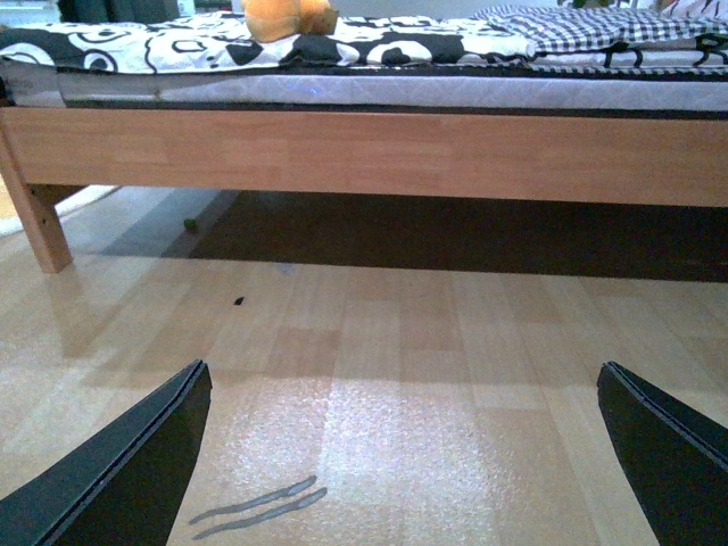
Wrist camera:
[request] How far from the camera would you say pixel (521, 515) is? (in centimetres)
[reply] 62
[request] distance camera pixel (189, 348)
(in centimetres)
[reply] 92
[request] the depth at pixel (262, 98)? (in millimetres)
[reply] 931
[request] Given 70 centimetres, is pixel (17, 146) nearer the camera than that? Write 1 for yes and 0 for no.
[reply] 0
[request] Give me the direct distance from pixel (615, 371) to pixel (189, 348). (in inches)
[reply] 37
